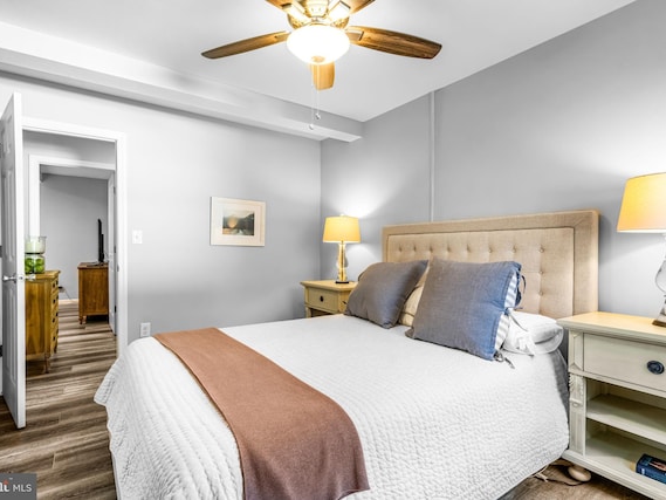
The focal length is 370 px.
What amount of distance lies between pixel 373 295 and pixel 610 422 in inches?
51.6

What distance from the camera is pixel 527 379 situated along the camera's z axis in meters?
1.64

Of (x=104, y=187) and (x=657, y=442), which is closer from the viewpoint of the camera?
(x=657, y=442)

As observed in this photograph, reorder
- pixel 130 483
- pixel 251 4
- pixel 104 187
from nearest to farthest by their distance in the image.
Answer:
pixel 130 483
pixel 251 4
pixel 104 187

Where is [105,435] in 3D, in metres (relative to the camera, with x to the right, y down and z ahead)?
(-1.35, 1.10, 2.19)

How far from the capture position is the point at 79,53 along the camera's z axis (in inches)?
91.9

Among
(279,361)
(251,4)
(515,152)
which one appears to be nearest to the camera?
(279,361)

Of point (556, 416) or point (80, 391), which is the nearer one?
point (556, 416)

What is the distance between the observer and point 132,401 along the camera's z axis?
1308mm

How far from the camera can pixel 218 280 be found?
3557mm

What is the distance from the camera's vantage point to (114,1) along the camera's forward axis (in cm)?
193

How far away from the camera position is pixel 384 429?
1.15 metres

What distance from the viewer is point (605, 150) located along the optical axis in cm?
201

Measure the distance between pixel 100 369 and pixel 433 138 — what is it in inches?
138

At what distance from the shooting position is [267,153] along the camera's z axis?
12.6ft

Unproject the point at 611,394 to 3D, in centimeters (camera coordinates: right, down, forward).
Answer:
(145, 75, 194)

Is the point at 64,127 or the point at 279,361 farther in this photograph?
the point at 64,127

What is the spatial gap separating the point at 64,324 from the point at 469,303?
5.52 m

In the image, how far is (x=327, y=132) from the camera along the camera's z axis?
364 centimetres

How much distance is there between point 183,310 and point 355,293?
1716mm

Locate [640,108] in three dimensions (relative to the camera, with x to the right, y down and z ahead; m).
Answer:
(1.57, -0.72, 1.90)

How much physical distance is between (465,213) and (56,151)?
401cm

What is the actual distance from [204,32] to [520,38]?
6.17 ft
